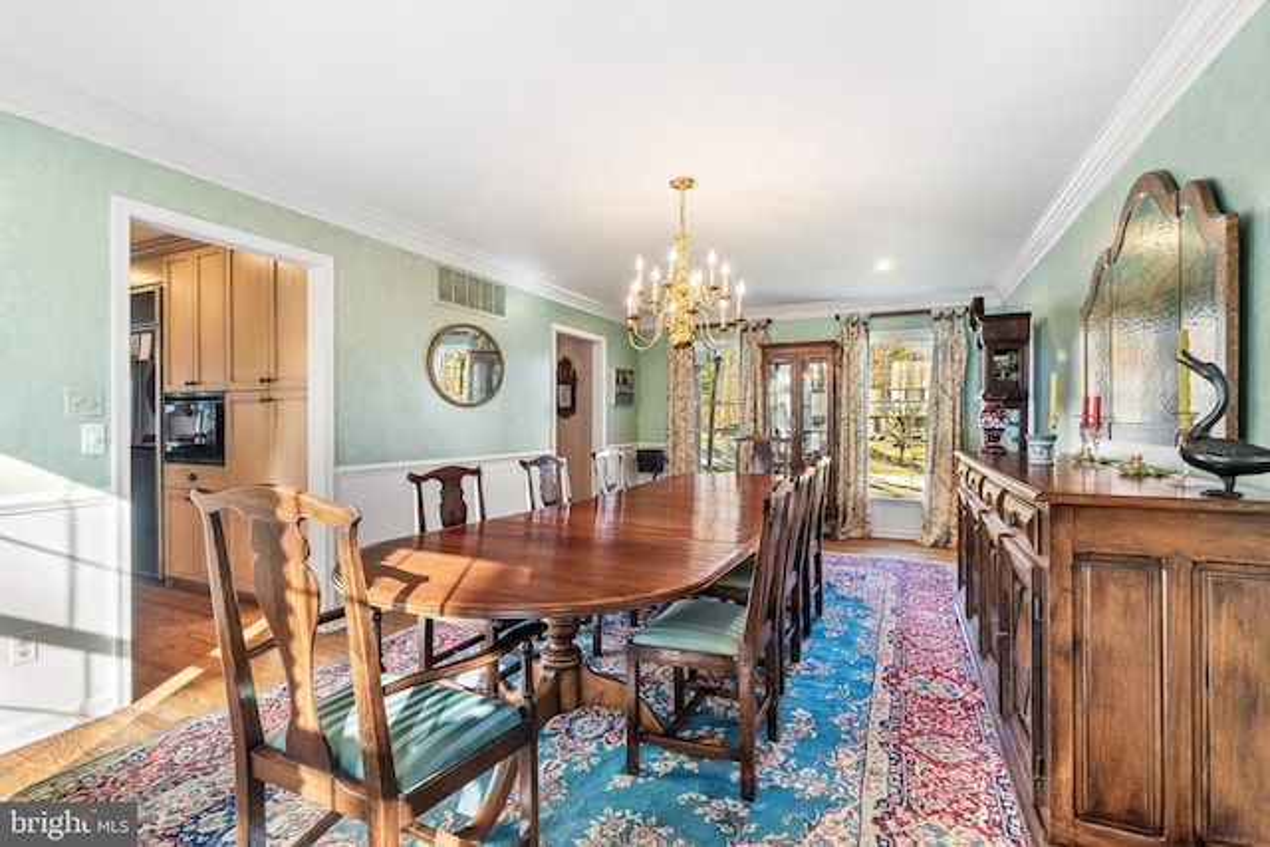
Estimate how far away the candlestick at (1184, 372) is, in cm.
191.5
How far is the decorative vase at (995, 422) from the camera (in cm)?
337.0
